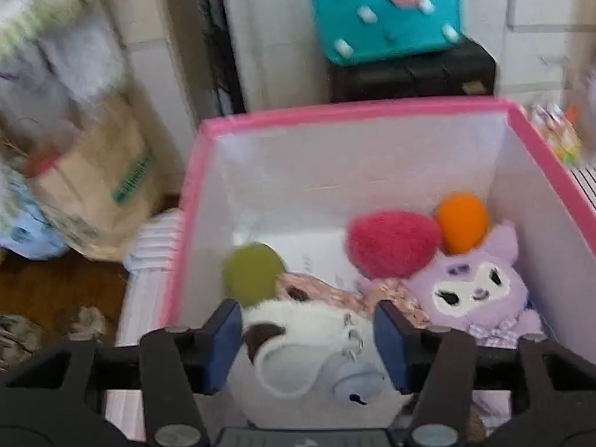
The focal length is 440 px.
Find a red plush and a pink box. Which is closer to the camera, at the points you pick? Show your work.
Red plush: pixel (389, 239), depth ≈ 28.4 cm
Pink box: pixel (588, 210), depth ≈ 18.8 cm
Compare the depths: 18.8 < 28.4
Closer to the camera: pink box
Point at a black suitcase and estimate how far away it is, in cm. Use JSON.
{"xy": [412, 71], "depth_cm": 81.7}
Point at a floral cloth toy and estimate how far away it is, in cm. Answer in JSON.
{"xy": [335, 291], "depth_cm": 23.8}
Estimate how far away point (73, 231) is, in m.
0.936
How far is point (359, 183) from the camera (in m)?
0.304
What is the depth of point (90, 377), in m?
0.076
